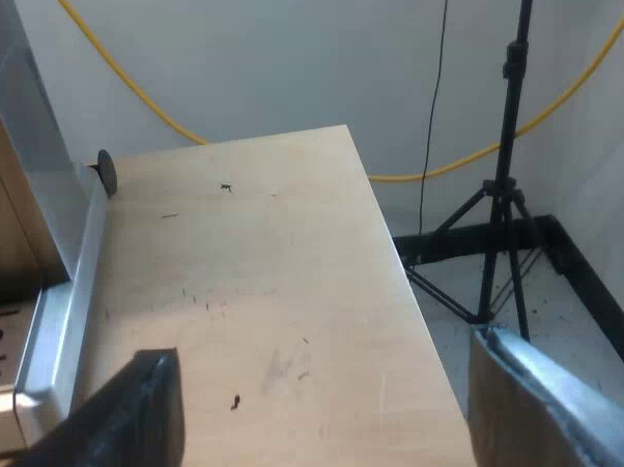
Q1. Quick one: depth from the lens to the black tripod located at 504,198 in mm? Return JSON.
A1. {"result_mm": 1241}

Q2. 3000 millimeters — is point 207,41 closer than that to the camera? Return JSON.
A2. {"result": true}

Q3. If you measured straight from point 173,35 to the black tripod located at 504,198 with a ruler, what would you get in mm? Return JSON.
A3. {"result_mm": 694}

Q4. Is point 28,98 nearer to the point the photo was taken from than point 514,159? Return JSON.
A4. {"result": true}

